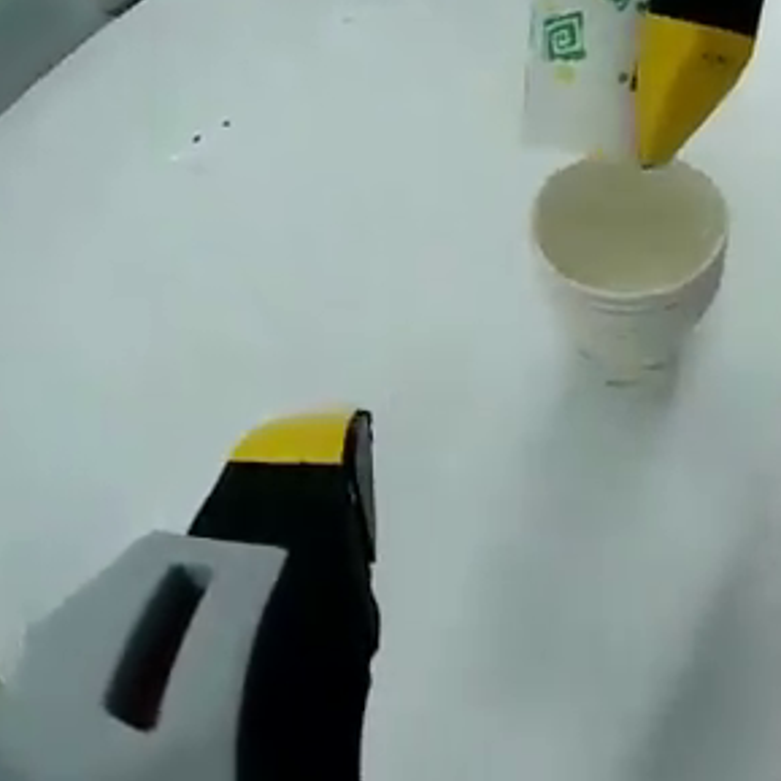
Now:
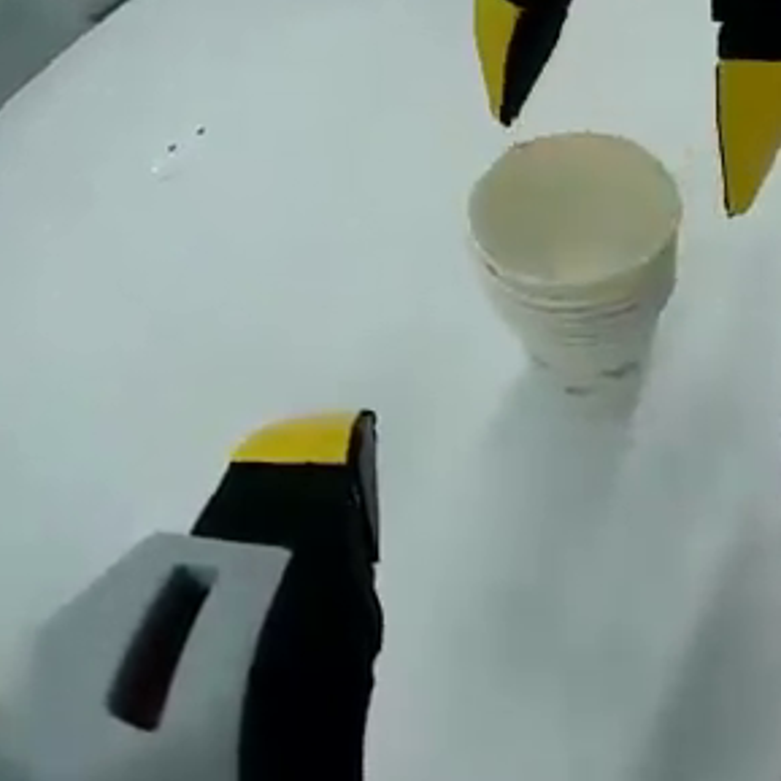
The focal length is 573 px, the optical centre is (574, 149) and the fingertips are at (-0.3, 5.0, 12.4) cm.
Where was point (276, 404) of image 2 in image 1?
[295, 398]
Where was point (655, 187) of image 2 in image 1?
[701, 202]
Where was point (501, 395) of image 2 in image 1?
[516, 395]
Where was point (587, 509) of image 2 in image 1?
[598, 505]
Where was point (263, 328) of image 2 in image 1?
[284, 322]
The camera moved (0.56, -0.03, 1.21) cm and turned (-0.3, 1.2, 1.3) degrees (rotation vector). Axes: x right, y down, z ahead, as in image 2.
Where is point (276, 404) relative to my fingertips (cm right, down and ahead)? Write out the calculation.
In image 1: (295, 398)
Lens distortion: too large to triangulate
Depth by eye ≈ 25.7 cm
Right of the camera ≈ -16.1 cm
Down from the camera ≈ 13.7 cm
From the fingertips = (right, down, depth) - fingertips = (-16.1, 13.7, 25.7) - (-0.3, 5.0, 12.4) = (-15.8, 8.7, 13.3) cm
Would the fingertips close on that exact spot? no
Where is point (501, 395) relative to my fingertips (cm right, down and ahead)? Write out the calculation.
In image 1: (516, 395)
Lens distortion: too large to triangulate
Depth by eye ≈ 26.2 cm
Right of the camera ≈ -3.6 cm
Down from the camera ≈ 12.1 cm
From the fingertips = (right, down, depth) - fingertips = (-3.6, 12.1, 26.2) - (-0.3, 5.0, 12.4) = (-3.3, 7.1, 13.8) cm
Would the fingertips close on that exact spot? no
